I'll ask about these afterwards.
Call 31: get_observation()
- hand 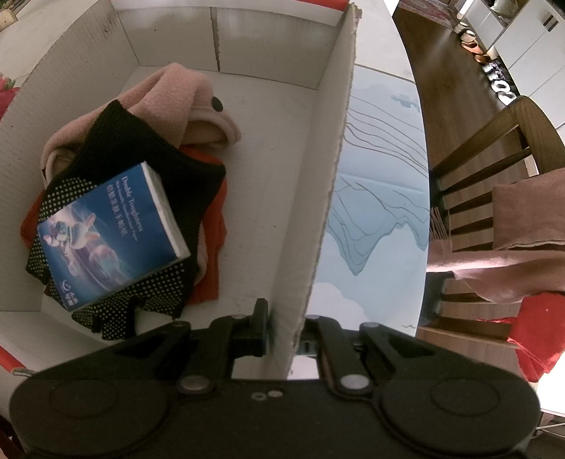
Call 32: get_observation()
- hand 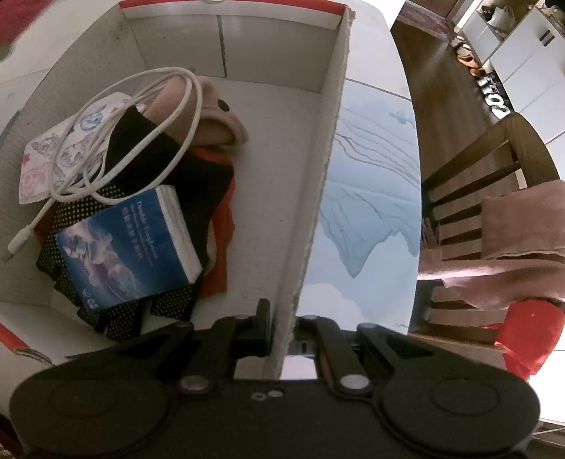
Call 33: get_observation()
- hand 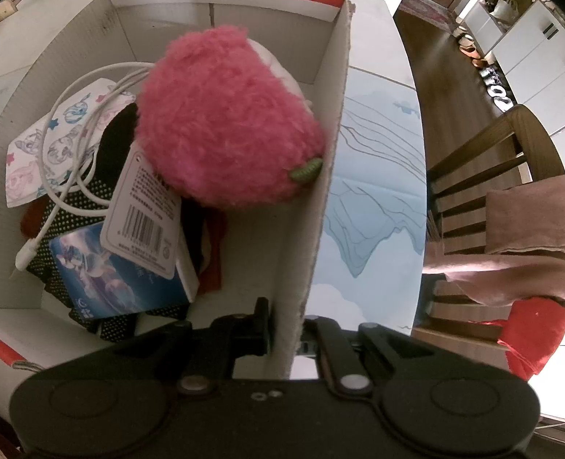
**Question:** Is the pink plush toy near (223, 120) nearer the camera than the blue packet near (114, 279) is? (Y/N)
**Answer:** Y

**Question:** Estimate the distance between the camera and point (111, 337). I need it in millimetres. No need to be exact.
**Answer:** 154mm

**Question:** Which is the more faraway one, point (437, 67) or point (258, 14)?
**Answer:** point (437, 67)

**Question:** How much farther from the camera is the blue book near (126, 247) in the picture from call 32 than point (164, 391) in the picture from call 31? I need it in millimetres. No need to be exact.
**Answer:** 71mm

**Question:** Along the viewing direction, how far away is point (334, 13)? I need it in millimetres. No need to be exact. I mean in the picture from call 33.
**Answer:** 143mm

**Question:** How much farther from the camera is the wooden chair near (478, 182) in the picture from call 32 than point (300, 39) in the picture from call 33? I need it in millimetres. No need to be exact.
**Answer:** 297mm

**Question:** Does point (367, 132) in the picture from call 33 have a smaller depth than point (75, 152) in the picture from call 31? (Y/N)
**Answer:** N

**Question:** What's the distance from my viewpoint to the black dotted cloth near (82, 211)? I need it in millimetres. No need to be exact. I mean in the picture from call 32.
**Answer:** 125mm

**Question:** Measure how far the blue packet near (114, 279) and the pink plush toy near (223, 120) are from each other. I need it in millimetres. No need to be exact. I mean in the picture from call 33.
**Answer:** 89mm

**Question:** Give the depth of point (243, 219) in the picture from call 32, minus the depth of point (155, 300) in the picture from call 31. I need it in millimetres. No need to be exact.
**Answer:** 53mm

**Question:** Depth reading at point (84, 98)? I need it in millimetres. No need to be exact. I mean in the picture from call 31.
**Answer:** 167mm

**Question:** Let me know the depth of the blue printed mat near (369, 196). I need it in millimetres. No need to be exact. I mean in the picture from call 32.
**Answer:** 231mm

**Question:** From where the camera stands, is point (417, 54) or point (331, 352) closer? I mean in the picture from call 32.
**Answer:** point (331, 352)

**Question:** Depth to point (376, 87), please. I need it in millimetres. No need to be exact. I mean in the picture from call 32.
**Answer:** 276mm

